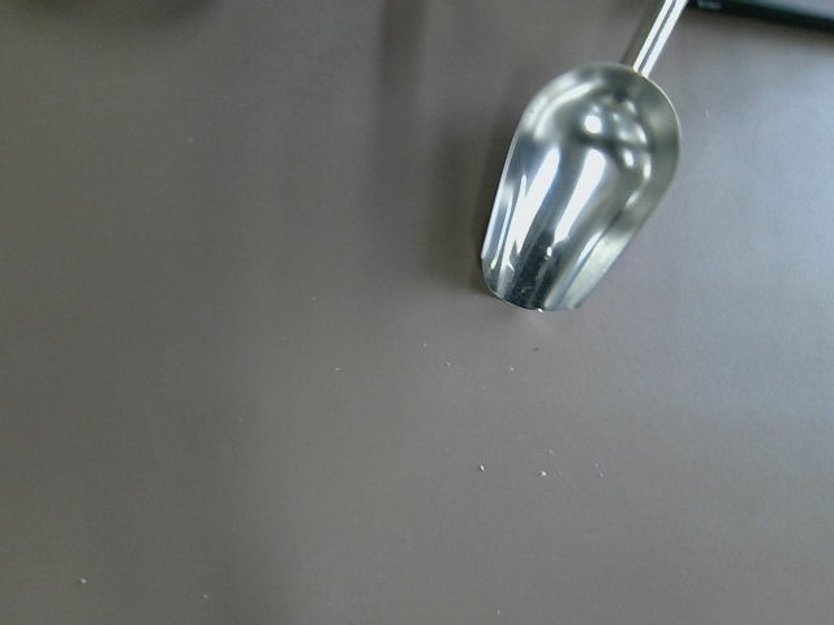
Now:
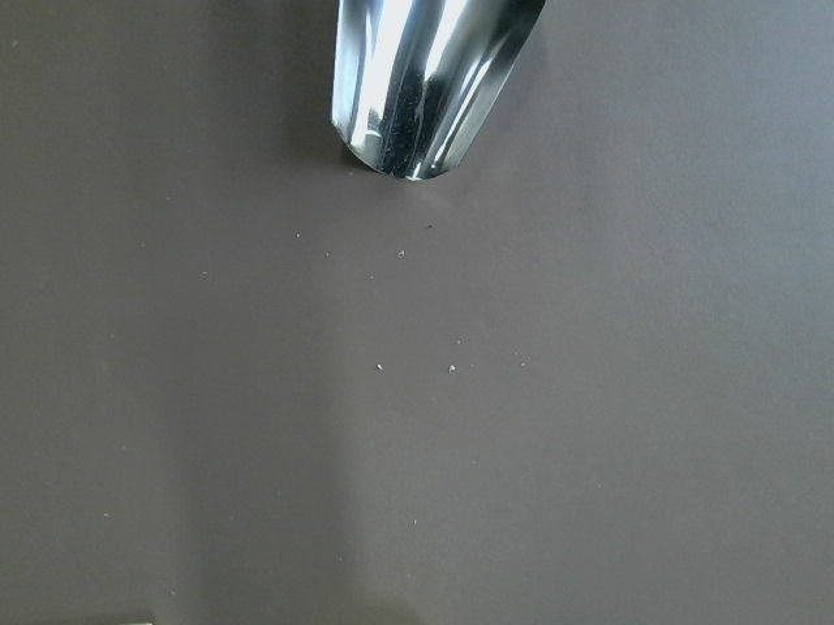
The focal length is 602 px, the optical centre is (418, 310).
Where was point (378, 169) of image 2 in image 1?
[504, 298]
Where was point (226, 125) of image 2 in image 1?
[374, 241]
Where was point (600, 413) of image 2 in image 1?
[658, 522]
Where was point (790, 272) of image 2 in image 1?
[804, 417]
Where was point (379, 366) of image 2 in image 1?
[482, 467]
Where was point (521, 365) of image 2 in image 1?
[599, 475]
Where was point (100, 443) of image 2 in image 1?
[213, 521]
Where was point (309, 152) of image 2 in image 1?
[443, 274]
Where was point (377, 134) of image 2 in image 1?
[511, 270]
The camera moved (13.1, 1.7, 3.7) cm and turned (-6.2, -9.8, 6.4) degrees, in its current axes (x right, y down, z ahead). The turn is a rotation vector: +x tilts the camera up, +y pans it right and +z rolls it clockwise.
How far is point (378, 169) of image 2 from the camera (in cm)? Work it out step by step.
Match in image 1: (504, 298)
Lens distortion: small
With the camera's turn undone = (504, 298) rotated by (6.2, 9.8, -6.4) degrees = (608, 215)
Disparity in x = 608 - 378 = 230 px
Pixels from centre = 608 - 418 = 190 px
Depth = (focal length * move right - pixels from centre * move ahead) / disparity = (602 * 13.1 - 190 * 3.7) / 230 = (7886.2 - 703) / 230 = 7183.2 / 230 = 31.2 cm
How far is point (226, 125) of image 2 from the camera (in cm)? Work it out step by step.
Match in image 1: (374, 241)
Lens distortion: small
With the camera's turn undone = (374, 241) rotated by (6.2, 9.8, -6.4) degrees = (466, 173)
Disparity in x = 466 - 226 = 240 px
Pixels from centre = 466 - 418 = 48 px
Depth = (focal length * move right - pixels from centre * move ahead) / disparity = (602 * 13.1 - 48 * 3.7) / 240 = (7886.2 - 177.6) / 240 = 7708.6 / 240 = 32.1 cm
